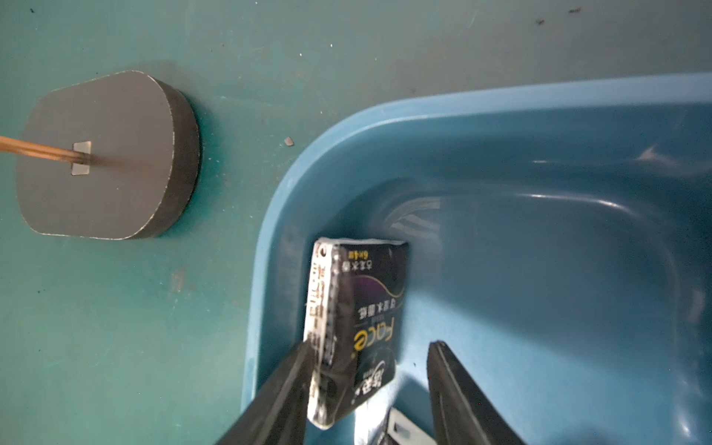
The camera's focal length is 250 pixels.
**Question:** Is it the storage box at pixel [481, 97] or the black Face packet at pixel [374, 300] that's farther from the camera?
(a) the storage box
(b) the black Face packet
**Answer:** b

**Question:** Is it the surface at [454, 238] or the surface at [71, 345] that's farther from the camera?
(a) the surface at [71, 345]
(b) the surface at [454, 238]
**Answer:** a

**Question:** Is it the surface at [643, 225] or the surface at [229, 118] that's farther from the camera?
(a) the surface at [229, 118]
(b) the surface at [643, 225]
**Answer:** a

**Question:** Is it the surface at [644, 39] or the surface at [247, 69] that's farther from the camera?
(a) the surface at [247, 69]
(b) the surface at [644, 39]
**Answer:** a

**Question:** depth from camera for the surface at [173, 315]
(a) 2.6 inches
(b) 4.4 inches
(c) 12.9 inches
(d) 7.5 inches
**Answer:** d

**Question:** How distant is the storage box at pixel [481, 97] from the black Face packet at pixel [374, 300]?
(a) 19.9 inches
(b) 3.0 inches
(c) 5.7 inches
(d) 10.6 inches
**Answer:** b

